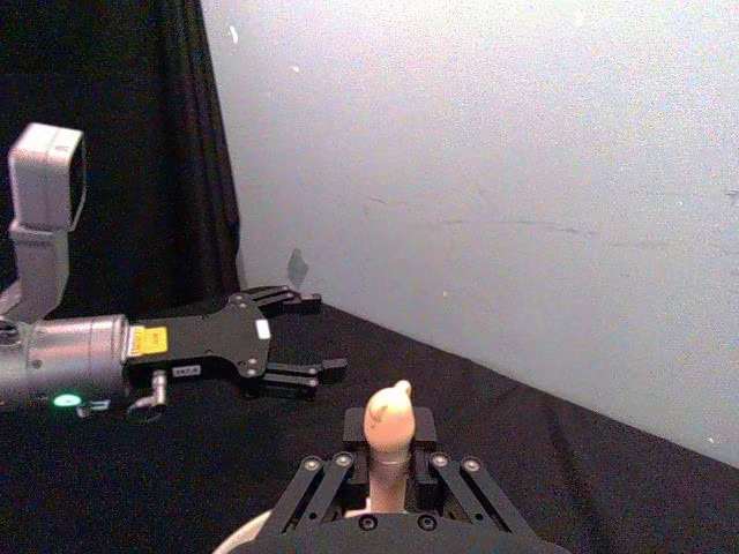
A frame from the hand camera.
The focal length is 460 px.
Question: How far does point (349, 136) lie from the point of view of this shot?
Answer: Approximately 63.8cm.

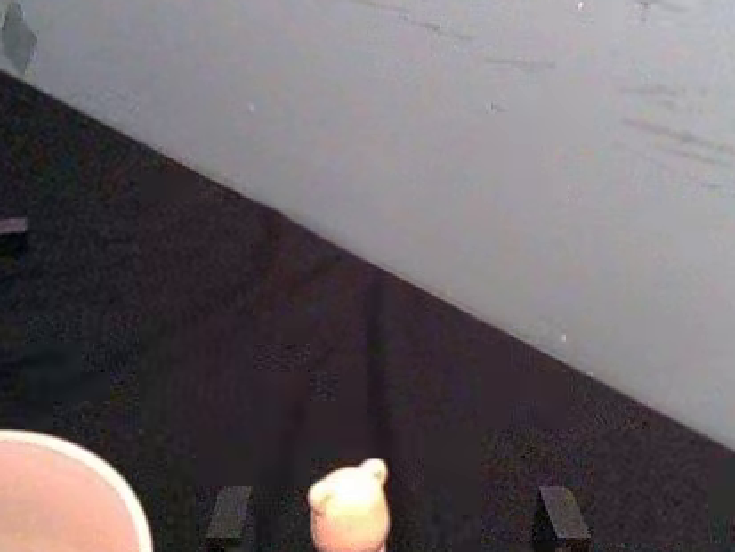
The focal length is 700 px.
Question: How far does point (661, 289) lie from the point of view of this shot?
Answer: Approximately 40.3cm.

